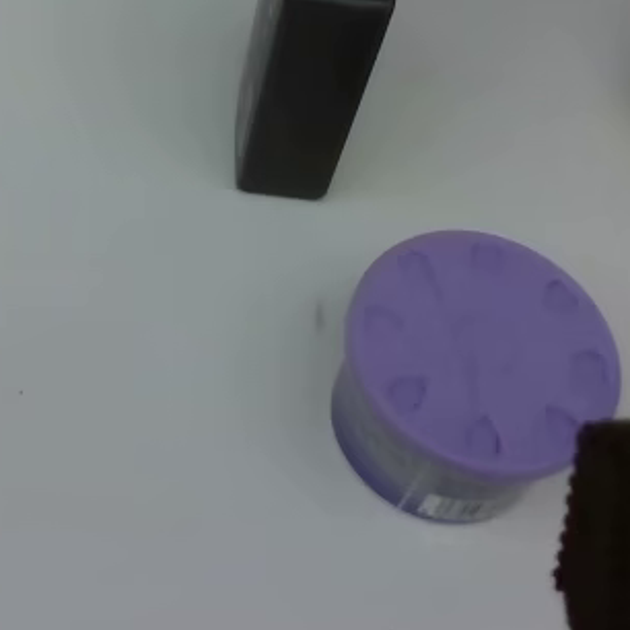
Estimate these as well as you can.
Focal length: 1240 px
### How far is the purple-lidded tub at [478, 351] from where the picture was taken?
35 centimetres

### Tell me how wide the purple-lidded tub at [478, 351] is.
8 centimetres

